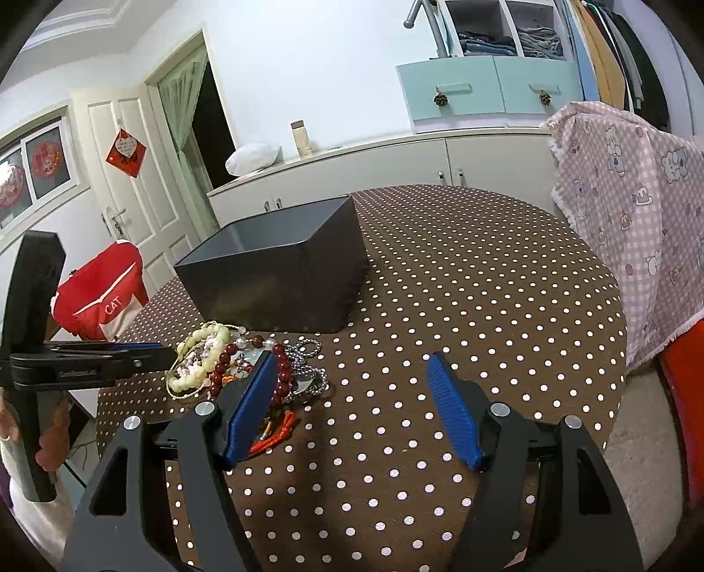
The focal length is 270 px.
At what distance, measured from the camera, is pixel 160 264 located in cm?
165.5

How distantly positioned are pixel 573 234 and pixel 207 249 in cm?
35.6

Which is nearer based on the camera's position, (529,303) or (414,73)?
(529,303)

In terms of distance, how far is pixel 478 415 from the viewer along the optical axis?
0.069 m

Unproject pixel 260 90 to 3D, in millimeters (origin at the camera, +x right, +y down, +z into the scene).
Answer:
(-547, -1176, 1253)

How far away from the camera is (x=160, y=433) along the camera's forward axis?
0.203 feet

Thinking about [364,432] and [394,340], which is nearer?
[364,432]

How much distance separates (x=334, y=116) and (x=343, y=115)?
5.0cm

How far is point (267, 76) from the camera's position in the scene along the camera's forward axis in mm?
1185

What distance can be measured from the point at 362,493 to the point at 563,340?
13.3 cm

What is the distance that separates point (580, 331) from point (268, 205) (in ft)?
3.993

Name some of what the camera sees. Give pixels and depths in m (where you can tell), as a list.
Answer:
- pink patterned cloth (638,198)
- red bag (101,291)
- red beads (282,374)
- box (282,264): 0.160 m
- silver chain (308,352)

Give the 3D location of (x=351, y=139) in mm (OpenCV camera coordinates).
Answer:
(-1, -799, 1324)

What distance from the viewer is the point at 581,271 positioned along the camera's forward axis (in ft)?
0.504

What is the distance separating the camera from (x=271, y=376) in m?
0.103

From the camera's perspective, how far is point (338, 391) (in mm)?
143

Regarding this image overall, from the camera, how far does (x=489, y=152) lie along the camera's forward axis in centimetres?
76.5

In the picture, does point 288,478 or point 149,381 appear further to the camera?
point 149,381
